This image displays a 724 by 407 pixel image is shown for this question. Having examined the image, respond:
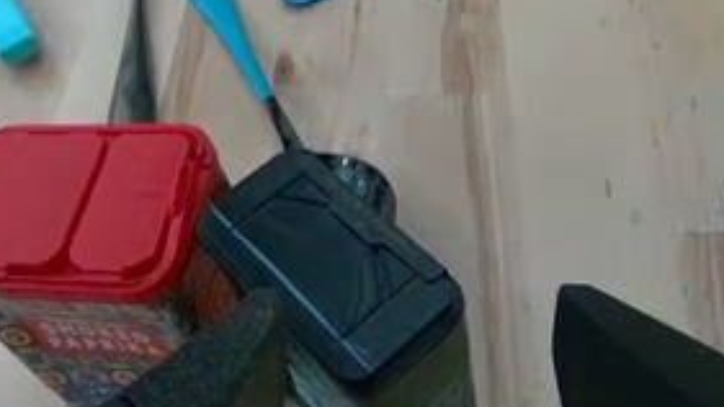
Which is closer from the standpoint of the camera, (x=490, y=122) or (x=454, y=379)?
(x=454, y=379)

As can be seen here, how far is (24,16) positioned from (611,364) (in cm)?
32.6

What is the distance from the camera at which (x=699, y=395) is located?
0.075 metres

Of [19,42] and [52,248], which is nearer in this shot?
[52,248]

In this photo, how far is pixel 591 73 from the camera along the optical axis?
29.6 centimetres

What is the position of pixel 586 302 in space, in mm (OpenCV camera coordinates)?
(27, 12, 101)

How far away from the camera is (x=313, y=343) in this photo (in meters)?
0.161

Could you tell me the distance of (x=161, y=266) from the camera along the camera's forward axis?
0.178 metres

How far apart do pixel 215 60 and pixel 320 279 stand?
0.187m

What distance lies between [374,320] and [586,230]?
4.74 inches

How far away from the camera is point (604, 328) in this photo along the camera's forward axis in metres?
0.090

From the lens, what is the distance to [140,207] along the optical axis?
0.609ft

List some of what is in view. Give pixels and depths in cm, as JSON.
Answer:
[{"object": "dark green jar", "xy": [364, 336], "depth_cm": 15.8}, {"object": "red-lidded tin", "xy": [86, 261], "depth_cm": 17.9}]

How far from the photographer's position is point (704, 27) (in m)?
0.300

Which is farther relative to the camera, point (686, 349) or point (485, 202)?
point (485, 202)

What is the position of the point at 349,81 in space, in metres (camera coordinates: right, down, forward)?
(-0.005, -0.046, 0.312)

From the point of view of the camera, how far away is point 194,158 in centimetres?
19.3
